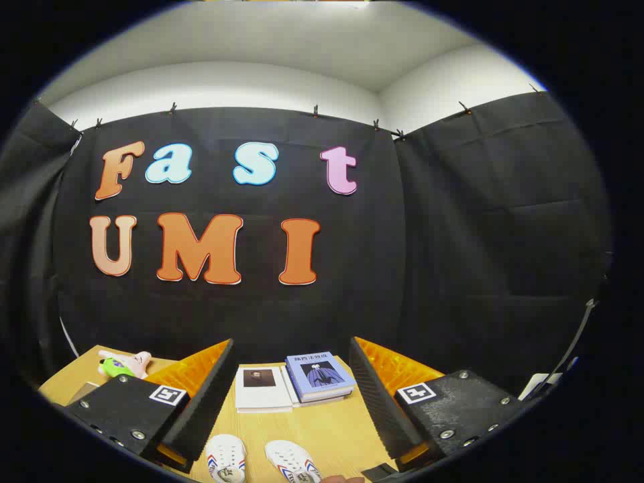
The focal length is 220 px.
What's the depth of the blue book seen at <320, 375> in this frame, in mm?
510 mm

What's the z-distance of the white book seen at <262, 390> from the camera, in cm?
48.1 cm

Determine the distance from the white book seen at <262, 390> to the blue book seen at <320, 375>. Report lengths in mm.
180 mm

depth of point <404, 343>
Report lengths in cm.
90.2 cm

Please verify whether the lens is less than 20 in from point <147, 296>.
no

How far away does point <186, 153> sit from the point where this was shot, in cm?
76.5 cm

